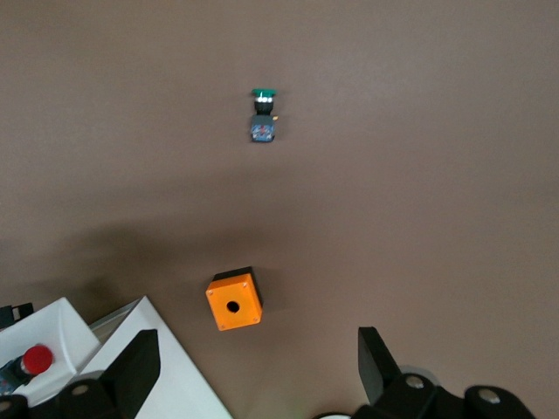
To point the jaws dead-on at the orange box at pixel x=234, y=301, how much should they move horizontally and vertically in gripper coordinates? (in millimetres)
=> The in-plane displacement from the gripper axis to the orange box at pixel x=234, y=301 amounts to 64 mm left and 138 mm down.
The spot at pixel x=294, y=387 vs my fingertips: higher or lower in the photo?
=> The spot at pixel x=294, y=387 is lower in the photo.
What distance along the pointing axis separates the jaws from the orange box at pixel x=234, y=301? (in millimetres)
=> Around 389 mm forward.
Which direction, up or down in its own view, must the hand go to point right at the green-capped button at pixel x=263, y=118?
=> Nudge it up.
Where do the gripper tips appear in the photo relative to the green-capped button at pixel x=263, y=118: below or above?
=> The gripper tips appear below the green-capped button at pixel x=263, y=118 in the photo.
